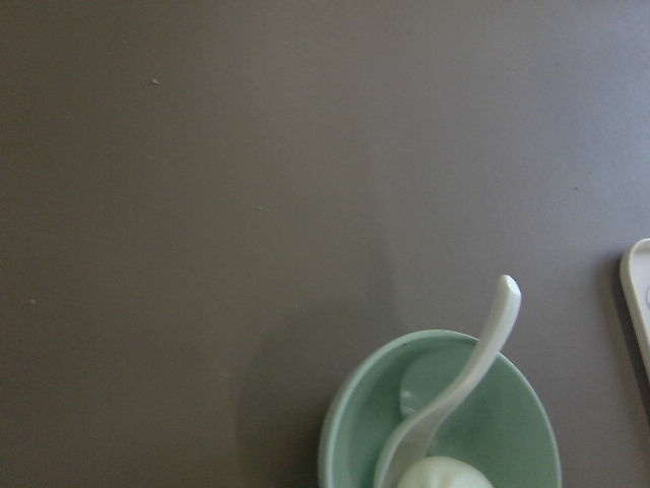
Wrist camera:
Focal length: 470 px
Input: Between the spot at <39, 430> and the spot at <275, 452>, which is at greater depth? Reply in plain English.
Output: The spot at <275, 452> is further away.
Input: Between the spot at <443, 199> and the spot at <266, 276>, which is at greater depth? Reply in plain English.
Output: The spot at <443, 199> is further away.
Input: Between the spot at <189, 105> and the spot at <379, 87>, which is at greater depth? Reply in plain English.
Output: The spot at <379, 87> is further away.
